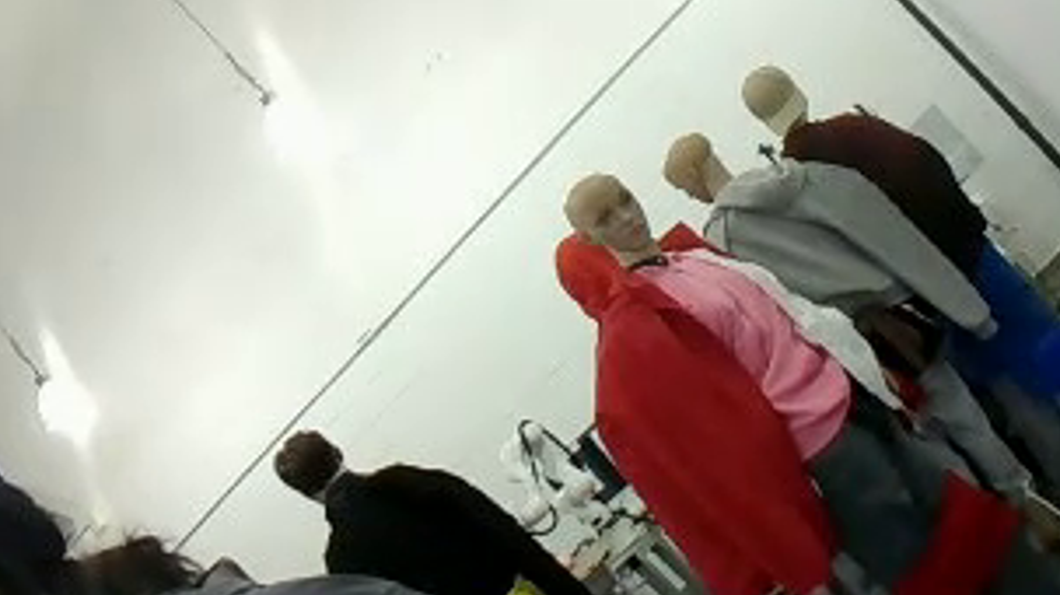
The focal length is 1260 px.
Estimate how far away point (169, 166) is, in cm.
573.4
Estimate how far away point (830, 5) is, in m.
5.071
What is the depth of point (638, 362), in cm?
242.4
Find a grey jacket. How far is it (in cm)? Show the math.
Pixel: (813, 222)
Endpoints: (728, 183), (988, 313)
Apparent size = sqrt((988 - 728)^2 + (313 - 183)^2) = 291 px
True size: about 77.1 cm
Distance = focal length * true size / apparent size = 1260 * 77.1 / 291 = 333.8 cm
